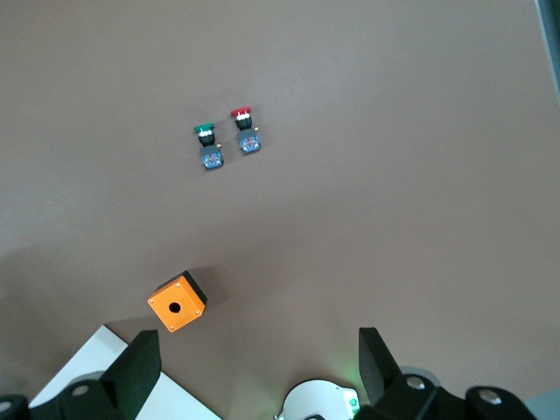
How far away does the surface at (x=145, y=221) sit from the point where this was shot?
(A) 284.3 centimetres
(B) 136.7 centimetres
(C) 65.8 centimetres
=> (C) 65.8 centimetres
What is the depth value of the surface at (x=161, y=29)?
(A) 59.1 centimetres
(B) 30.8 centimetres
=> (A) 59.1 centimetres
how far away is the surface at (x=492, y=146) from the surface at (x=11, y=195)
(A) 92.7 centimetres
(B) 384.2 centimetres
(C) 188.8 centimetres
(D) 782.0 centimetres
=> (A) 92.7 centimetres
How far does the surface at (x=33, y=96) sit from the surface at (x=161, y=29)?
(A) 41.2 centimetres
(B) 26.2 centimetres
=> (B) 26.2 centimetres
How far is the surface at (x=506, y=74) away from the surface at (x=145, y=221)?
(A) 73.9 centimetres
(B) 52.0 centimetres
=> (A) 73.9 centimetres
